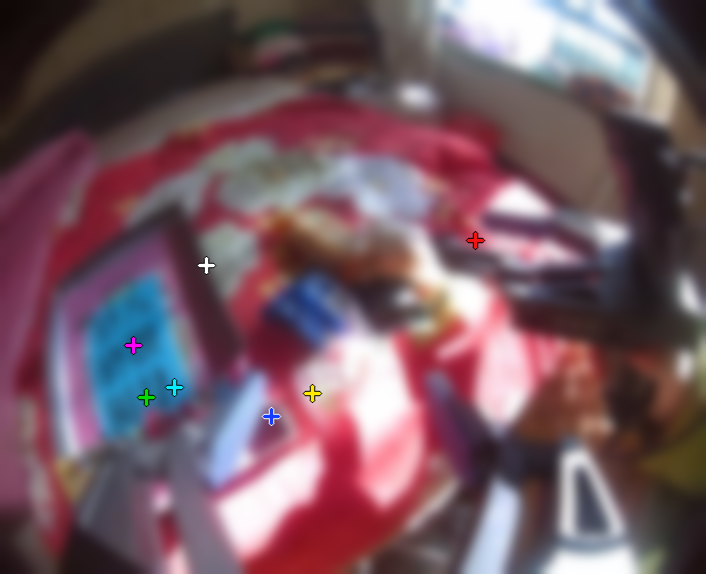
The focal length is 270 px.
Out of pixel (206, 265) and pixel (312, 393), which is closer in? Pixel (312, 393).
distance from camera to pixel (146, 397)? ~17.3 cm.
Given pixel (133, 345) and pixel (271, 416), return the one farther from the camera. Pixel (133, 345).
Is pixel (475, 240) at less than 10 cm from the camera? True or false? False.
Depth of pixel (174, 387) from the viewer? ~18.1 cm.
